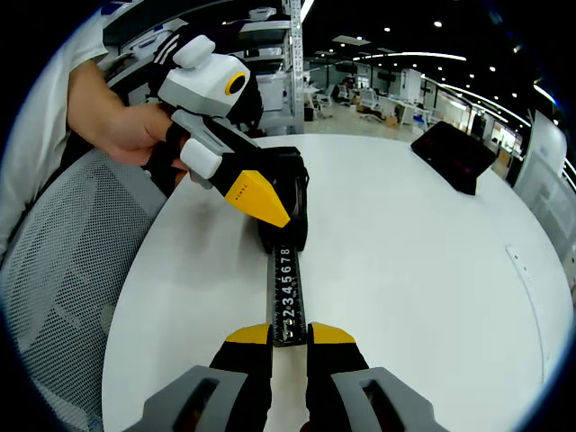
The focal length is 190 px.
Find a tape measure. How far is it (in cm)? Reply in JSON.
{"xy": [289, 319], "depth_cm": 11.4}
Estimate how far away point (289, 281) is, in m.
0.138
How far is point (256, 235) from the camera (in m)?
0.209
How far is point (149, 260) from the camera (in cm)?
18.1
